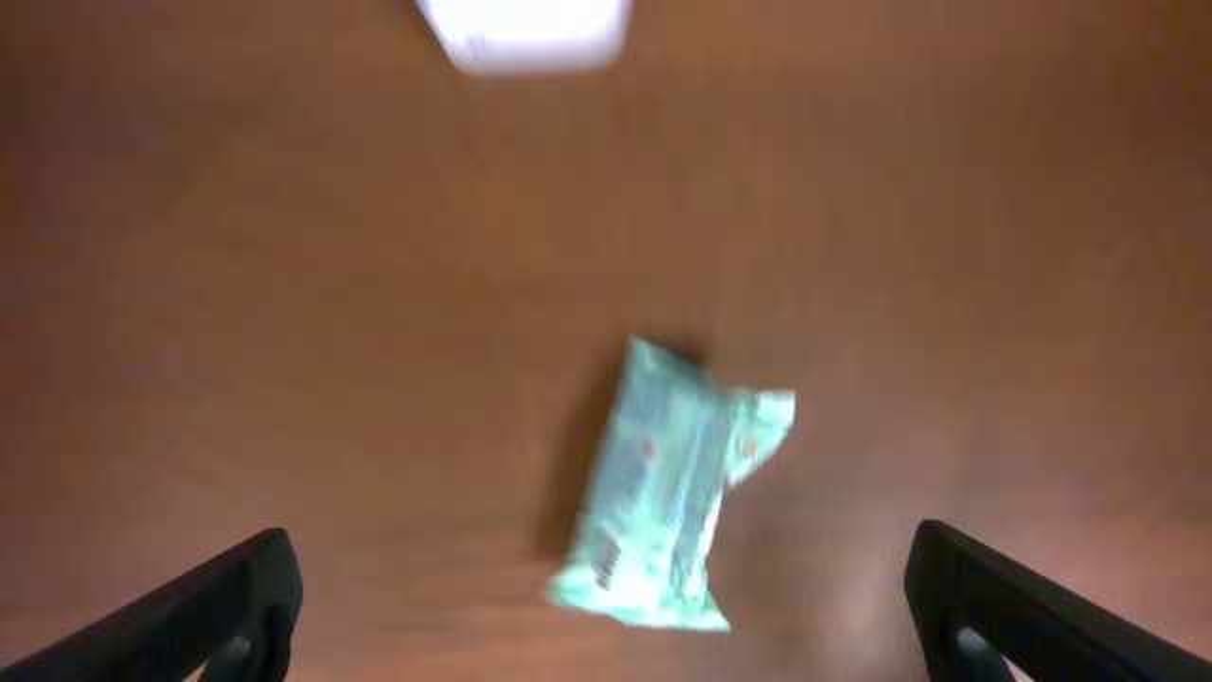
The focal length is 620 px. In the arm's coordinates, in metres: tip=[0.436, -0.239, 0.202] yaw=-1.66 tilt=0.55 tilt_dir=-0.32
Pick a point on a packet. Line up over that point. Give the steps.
Packet: at (692, 436)
Spot straight below the gripper: (545, 443)
Error right in the picture ~ 0.066 m
Error up in the picture ~ 0.005 m
Picture right, in the arm's axes = (cos(yaw), sin(yaw)) = (cos(-1.66), sin(-1.66)) = (-0.089, -0.996)
Picture up, in the arm's axes = (-sin(yaw), cos(yaw)) = (0.996, -0.089)
Move = error right * picture right + error up * picture up = 0.066 * (-0.089, -0.996) + 0.005 * (0.996, -0.089) = (-0.001, -0.066) m
Target = tip + move = (0.436, -0.239) + (-0.001, -0.066) = (0.435, -0.305) m
Length of the move = sqrt((-0.001)**2 + (-0.066)**2) = 0.066 m
Lined up before moving (within 0.02 m)? 0.066 >= 0.02, so no
